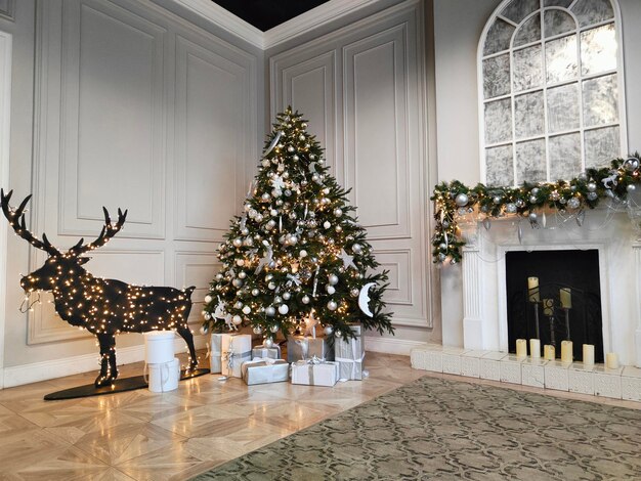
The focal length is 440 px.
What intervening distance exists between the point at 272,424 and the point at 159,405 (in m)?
0.82

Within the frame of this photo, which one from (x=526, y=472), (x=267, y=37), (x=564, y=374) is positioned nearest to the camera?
(x=526, y=472)

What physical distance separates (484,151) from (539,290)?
1211mm

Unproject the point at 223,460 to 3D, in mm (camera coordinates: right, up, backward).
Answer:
(-430, -976, -1974)

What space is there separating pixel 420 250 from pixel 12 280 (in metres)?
3.38

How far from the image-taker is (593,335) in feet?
10.8

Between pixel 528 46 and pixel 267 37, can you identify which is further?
pixel 267 37

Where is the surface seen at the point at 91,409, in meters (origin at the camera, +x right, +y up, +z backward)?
(-1.39, -1.03, -2.70)

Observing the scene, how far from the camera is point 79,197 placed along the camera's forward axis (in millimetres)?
3709

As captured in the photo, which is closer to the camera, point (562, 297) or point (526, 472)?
point (526, 472)

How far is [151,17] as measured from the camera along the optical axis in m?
4.37

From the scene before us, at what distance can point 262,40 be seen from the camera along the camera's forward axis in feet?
18.1

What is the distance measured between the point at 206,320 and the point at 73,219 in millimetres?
1373

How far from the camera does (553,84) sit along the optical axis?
3.46m

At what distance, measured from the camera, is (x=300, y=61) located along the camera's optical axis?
17.3ft

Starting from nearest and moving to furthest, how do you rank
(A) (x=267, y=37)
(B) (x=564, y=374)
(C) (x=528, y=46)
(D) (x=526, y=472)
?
(D) (x=526, y=472) < (B) (x=564, y=374) < (C) (x=528, y=46) < (A) (x=267, y=37)

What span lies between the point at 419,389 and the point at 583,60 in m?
2.72

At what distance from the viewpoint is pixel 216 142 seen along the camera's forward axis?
494cm

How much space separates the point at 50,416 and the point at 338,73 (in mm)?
4110

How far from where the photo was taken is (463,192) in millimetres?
3586

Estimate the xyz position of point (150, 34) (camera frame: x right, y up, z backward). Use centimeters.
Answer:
(-167, 202, -435)

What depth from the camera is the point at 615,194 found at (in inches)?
119

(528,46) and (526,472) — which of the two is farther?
(528,46)
